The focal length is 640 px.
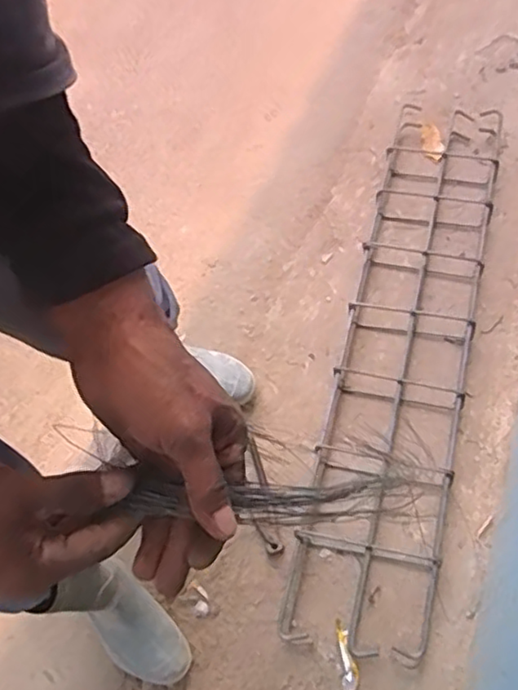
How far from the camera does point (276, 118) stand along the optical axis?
61.23 inches

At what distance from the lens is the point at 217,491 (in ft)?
1.149

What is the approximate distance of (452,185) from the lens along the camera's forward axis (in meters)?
1.350

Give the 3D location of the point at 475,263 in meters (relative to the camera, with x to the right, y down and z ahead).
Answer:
(0.417, -0.157, 1.213)

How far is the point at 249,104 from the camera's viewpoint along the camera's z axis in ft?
5.311

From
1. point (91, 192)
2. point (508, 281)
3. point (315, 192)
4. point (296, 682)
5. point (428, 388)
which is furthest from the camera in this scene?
point (315, 192)

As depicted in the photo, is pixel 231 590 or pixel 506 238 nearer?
pixel 231 590

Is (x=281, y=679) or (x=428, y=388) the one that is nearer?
(x=281, y=679)

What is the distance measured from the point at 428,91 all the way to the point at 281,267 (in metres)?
0.581

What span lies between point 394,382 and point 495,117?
0.675 meters

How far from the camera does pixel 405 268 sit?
127.5 centimetres

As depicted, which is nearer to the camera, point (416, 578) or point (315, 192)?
point (416, 578)

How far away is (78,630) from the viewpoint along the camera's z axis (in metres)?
1.028

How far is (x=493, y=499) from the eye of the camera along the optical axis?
1033 mm

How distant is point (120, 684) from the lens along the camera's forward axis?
0.995m

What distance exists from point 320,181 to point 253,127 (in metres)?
0.253

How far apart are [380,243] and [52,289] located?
3.352ft

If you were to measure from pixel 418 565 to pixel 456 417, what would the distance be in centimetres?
27.1

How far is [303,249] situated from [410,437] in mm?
468

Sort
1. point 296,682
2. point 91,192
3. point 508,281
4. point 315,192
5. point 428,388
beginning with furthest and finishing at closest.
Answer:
point 315,192 > point 508,281 > point 428,388 > point 296,682 > point 91,192

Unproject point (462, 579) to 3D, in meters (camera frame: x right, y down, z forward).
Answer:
(0.326, 0.375, 0.969)

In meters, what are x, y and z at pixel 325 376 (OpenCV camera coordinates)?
(0.128, 0.061, 1.204)

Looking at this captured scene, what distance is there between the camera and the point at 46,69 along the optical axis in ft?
1.167
